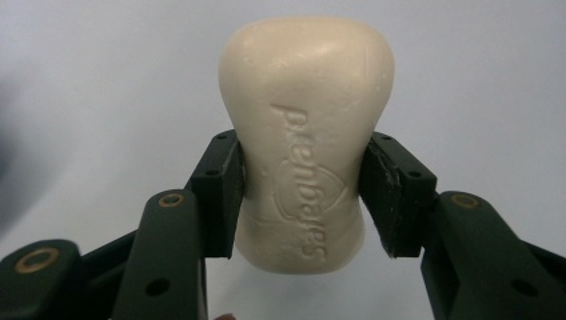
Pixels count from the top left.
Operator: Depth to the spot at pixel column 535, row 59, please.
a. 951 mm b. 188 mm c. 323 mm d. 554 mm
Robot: b. 188 mm
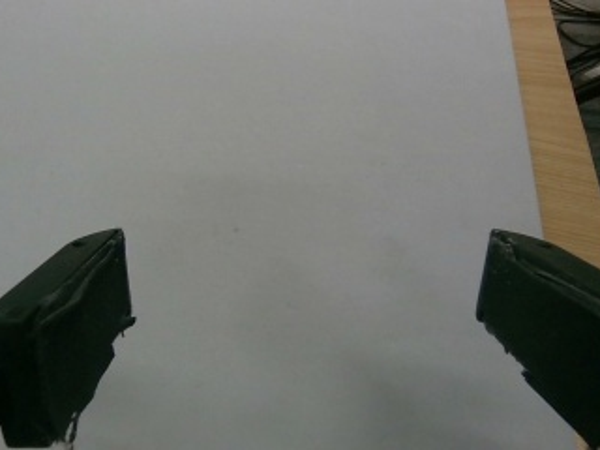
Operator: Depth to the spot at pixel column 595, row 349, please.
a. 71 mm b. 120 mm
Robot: a. 71 mm
